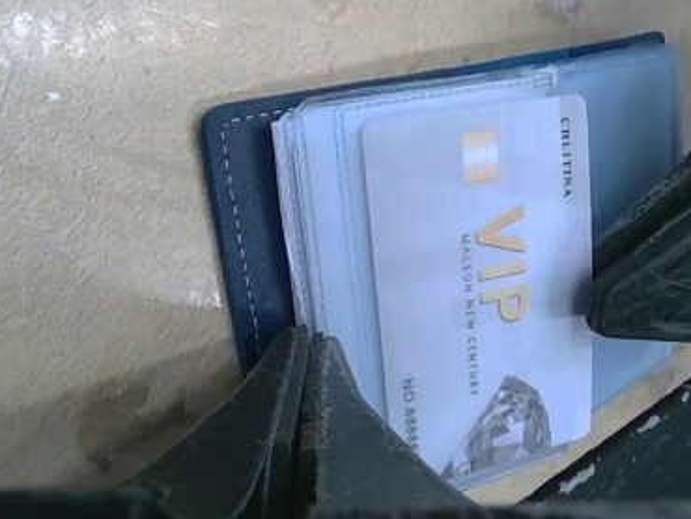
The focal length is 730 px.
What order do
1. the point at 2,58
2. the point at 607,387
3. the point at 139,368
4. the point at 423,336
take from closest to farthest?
1. the point at 2,58
2. the point at 139,368
3. the point at 423,336
4. the point at 607,387

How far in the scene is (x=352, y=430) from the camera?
0.308 ft

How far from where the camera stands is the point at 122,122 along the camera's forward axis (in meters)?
0.127

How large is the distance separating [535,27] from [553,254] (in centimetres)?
6.7

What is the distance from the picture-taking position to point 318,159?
0.462ft

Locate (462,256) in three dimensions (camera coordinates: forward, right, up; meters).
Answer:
(0.158, 0.025, 0.001)

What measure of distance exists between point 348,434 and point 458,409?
81 millimetres

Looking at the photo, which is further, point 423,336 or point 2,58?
point 423,336

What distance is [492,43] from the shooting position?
0.605 feet

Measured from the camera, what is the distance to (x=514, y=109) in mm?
158

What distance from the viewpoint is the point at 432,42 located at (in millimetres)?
171

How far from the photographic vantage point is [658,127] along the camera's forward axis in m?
0.202

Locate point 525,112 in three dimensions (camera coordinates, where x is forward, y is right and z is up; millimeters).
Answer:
(159, 40, 32)

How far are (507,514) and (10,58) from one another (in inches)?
4.33

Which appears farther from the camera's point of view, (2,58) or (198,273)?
(198,273)

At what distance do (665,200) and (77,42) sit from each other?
133 mm

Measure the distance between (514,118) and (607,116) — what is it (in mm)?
41

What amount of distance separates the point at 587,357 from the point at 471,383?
3.4cm

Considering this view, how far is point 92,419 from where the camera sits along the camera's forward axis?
13.0cm

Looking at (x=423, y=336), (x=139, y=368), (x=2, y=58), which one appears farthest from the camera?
(x=423, y=336)

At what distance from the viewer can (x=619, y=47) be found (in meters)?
0.216

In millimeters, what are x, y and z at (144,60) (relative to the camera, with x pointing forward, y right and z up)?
(128, -36, 35)

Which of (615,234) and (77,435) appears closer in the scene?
(77,435)
